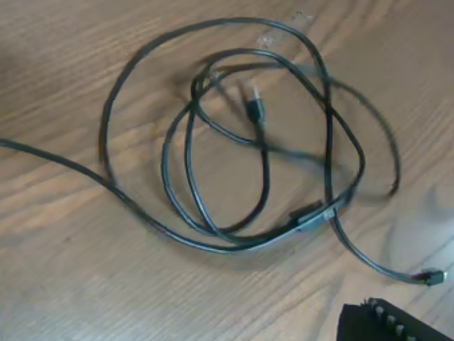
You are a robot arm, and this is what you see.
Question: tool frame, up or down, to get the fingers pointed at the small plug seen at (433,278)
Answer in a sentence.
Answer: In the gripper's frame, pointing straight at the small plug seen at (433,278) requires the gripper to move down.

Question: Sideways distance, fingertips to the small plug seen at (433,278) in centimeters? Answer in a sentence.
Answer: The left-right offset of the small plug seen at (433,278) with respect to the end effector is 26.0 cm to the right.

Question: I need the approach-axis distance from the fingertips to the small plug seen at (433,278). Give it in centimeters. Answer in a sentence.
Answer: Along where the gripper points, the separation between its tips and the small plug seen at (433,278) is 26.4 cm.

